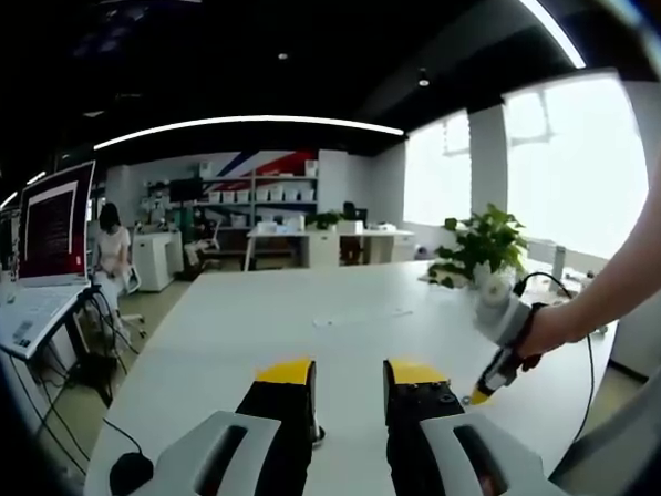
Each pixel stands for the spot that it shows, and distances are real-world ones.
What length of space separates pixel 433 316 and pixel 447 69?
281.2cm

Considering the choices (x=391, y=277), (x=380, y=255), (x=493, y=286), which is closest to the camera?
(x=493, y=286)

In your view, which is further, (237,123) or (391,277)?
(237,123)

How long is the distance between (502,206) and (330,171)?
4.401 metres

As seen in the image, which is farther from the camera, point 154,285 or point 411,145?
point 411,145

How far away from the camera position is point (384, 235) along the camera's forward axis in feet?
11.242

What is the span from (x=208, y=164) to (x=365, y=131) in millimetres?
3854

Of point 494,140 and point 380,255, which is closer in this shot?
point 494,140

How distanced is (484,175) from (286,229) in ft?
9.152

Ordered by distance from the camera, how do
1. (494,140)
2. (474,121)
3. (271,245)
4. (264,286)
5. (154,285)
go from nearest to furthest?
(264,286) < (494,140) < (474,121) < (154,285) < (271,245)

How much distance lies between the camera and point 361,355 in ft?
1.447

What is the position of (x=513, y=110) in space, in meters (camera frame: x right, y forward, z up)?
(2.014, 1.691, 1.601)

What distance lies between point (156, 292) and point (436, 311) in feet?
11.962

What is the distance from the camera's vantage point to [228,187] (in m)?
5.323

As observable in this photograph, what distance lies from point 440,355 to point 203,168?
239.86 inches

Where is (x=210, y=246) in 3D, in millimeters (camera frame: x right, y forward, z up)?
(-2414, 4302, 51)

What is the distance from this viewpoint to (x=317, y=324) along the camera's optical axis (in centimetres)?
58.0

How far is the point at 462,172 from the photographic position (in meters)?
2.875

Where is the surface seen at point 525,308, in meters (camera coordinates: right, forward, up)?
(0.220, 0.192, -0.067)

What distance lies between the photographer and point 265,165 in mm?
5499

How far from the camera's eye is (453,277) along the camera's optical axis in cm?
82.3

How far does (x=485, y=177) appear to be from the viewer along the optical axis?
2.347 m

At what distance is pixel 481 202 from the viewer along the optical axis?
2.478 m
